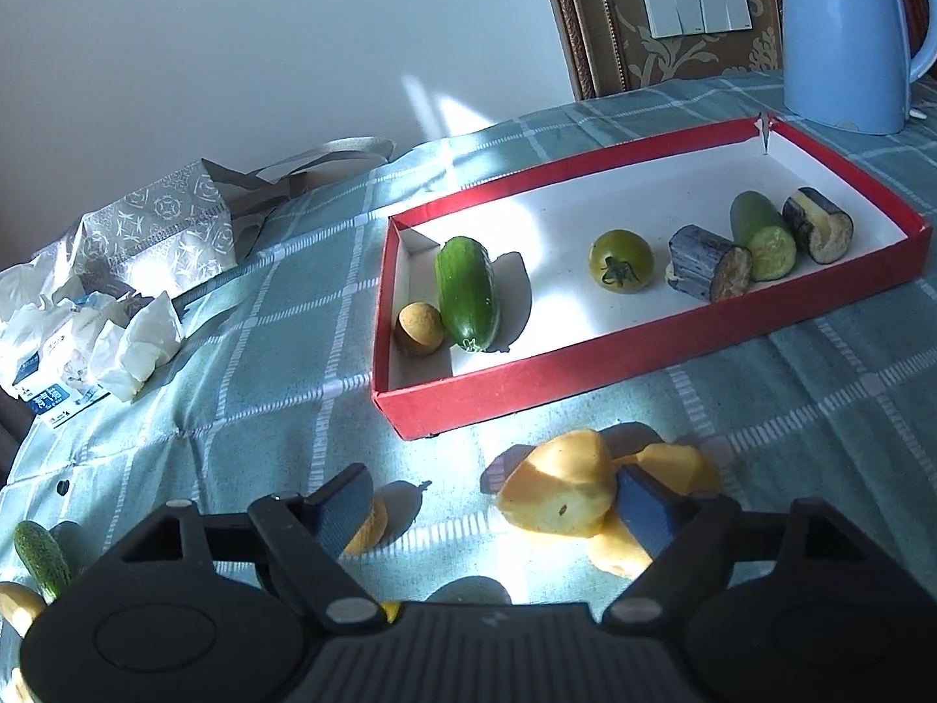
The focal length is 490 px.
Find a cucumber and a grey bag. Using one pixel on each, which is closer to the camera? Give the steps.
Cucumber: at (468, 302), depth ≈ 24.2 cm
Grey bag: at (171, 234), depth ≈ 41.0 cm
Depths: 24.2 < 41.0
Closer: cucumber
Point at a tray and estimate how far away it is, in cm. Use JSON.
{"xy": [544, 211], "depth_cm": 34.0}
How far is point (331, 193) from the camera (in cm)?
50.8
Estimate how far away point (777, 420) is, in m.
0.178
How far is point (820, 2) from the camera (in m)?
0.290
